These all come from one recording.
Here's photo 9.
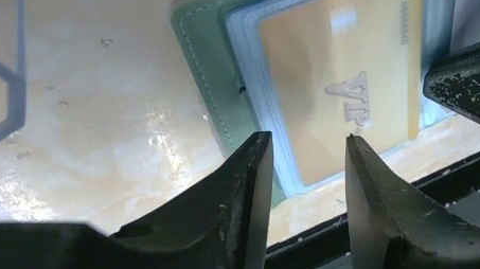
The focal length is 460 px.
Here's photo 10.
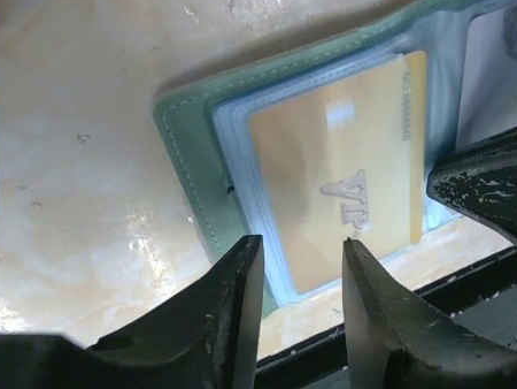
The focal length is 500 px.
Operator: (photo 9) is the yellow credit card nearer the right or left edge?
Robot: Right
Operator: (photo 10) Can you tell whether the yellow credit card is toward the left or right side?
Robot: Right
